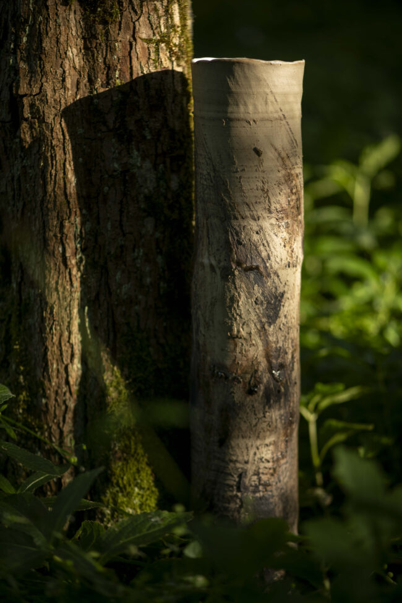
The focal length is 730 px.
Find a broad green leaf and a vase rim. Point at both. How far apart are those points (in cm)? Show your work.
Broad green leaf: at (139, 532), depth: about 61.6 cm
Vase rim: at (245, 60), depth: about 65.0 cm
Gap across the image: about 41.8 cm
Depth gap = 65.0 - 61.6 = 3.4 cm
Straight-line distance = sqrt(gap across the image^2 + depth gap^2) = sqrt(41.8^2 + 3.4^2) = 41.9 cm
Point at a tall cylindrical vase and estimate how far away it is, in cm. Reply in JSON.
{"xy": [247, 285], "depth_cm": 69.7}
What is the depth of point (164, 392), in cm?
79.1
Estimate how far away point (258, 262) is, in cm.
69.4
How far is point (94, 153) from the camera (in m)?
0.72
